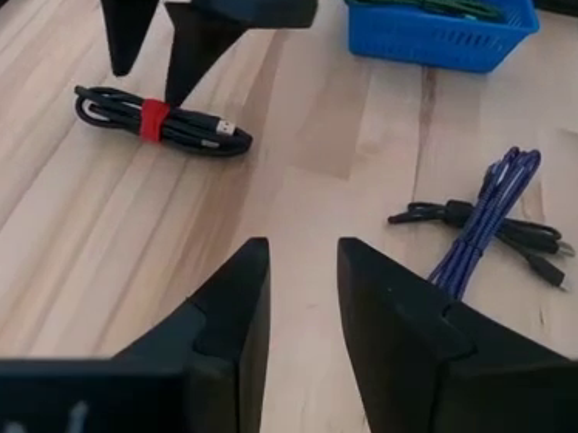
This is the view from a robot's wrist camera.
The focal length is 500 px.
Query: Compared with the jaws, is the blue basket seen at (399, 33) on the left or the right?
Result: Right
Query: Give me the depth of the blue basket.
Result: 0.40 m
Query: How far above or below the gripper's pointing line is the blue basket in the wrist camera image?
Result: Up by 0.03 m
